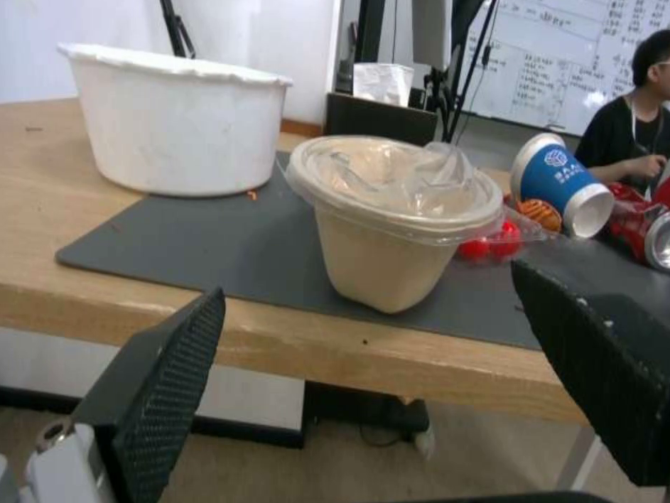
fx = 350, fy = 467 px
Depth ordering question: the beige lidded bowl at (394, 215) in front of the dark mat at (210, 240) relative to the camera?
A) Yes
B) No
A) Yes
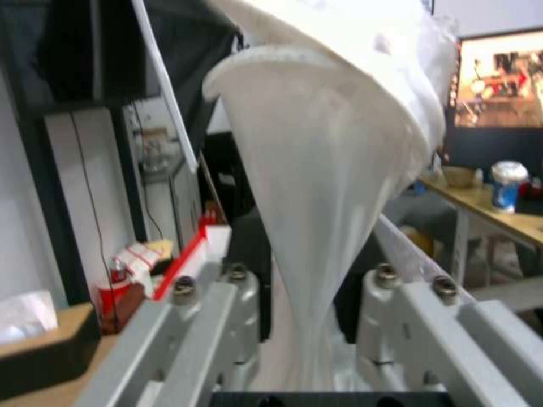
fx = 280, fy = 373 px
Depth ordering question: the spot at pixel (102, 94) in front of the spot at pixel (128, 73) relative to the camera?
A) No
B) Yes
B) Yes
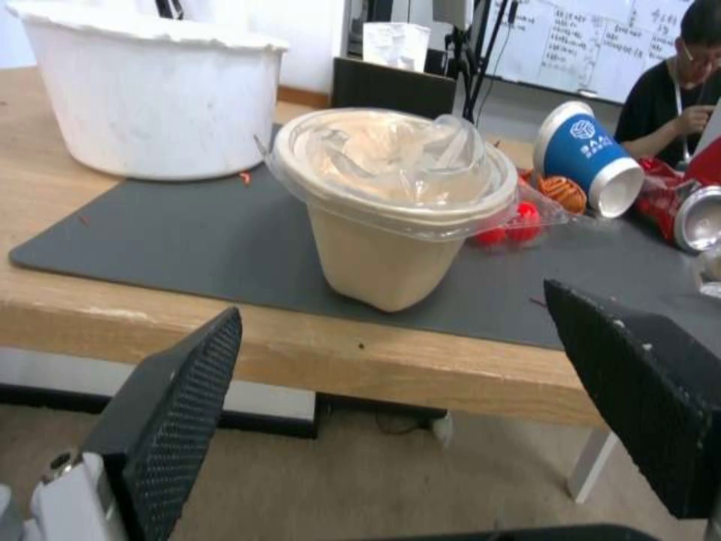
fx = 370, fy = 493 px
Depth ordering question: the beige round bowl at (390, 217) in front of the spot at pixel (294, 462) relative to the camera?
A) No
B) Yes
B) Yes
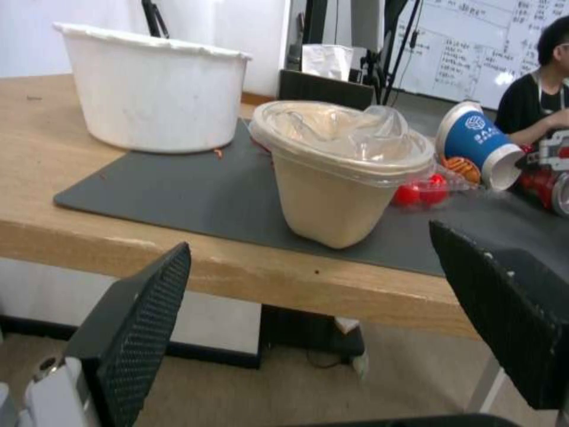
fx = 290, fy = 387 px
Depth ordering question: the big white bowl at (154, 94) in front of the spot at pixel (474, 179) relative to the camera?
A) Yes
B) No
A) Yes
